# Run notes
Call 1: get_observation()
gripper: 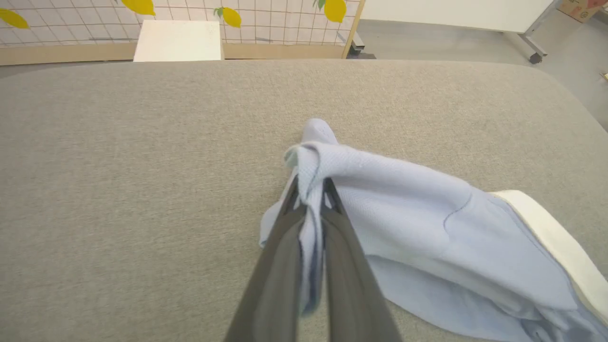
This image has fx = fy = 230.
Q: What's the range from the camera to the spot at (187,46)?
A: Roughly 0.645 m from the viewpoint.
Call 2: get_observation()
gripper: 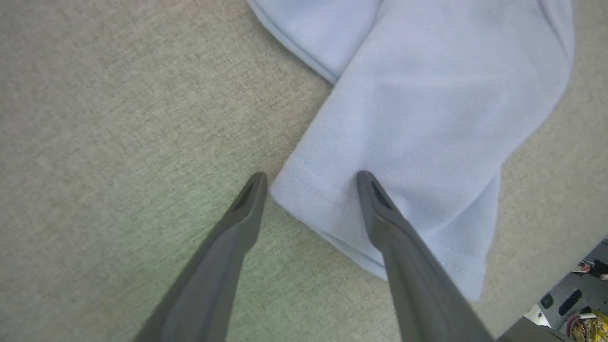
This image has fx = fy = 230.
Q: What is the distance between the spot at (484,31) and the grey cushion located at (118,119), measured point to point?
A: Just about 0.168 m.
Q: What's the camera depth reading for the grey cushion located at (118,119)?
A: 0.093 m.
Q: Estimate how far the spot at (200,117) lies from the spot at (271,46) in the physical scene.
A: The distance is about 0.042 m.
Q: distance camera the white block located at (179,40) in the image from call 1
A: Approximately 0.654 m.
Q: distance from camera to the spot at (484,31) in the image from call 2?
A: The spot at (484,31) in the image from call 2 sits about 0.106 m away.
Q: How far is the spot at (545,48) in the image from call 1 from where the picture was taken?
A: 1.429 m.
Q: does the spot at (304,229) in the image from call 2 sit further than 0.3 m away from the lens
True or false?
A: False
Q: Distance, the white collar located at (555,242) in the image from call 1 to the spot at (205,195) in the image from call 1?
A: roughly 0.309 m
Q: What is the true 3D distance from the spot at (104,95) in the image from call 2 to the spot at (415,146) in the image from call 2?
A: They're about 0.135 m apart.
